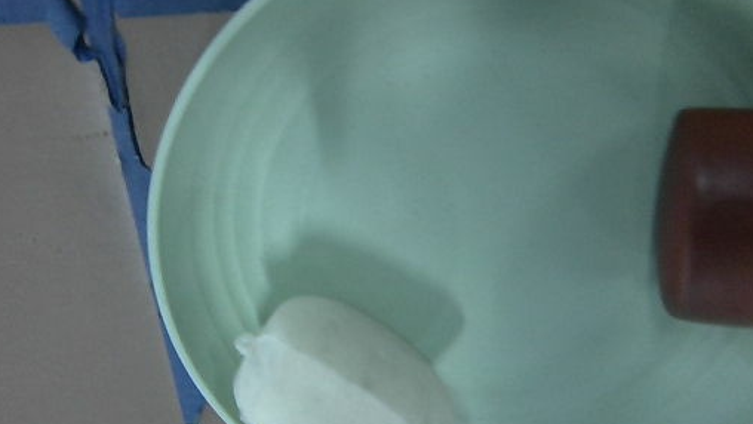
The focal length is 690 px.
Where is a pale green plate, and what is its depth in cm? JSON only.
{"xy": [500, 31], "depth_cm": 18.6}
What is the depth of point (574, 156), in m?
0.202
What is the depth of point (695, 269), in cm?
17.4
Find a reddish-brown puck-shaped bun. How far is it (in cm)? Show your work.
Location: (740, 218)
Edge pixels: (739, 110), (739, 325)
Apparent span = 325 - 110 = 215 px
True span ≈ 5.7 cm
Distance = focal length · true span / apparent span = 690 · 5.7 / 215 = 18.3 cm
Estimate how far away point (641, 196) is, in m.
0.207
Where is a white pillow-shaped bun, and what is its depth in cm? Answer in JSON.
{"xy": [344, 398], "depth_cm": 19.1}
